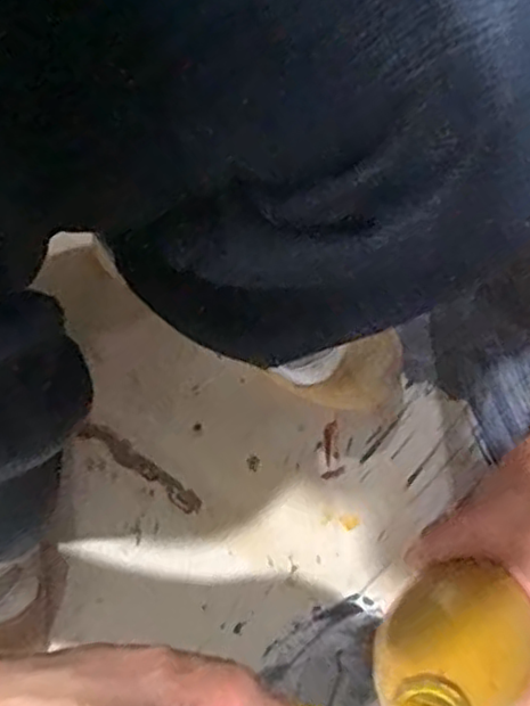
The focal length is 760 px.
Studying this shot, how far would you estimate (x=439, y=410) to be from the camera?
587mm

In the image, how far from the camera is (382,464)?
0.572 meters

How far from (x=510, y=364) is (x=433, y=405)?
0.073 m

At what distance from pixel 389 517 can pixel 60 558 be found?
0.777 feet

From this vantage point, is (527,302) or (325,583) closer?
(325,583)

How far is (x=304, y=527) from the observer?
1.816ft

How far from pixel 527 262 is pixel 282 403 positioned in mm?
231

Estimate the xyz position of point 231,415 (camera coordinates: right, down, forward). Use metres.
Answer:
(-0.025, 0.049, 0.600)

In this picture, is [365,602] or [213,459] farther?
[213,459]

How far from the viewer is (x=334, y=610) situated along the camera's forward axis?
0.524m

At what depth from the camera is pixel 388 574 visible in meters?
0.530

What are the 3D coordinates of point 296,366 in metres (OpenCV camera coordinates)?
(0.024, 0.010, 0.565)

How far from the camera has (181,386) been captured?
611 mm

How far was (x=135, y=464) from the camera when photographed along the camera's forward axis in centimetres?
58.7

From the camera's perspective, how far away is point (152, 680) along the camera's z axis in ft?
0.924

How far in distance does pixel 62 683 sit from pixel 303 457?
32.2 centimetres

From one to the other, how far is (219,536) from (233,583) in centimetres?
3.5

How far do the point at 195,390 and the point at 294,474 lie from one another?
106 millimetres

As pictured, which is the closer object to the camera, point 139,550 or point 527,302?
point 139,550

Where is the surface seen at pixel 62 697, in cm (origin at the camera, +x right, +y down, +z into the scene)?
(-7.1, 12.2, 27.1)

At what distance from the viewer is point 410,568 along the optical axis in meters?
0.529
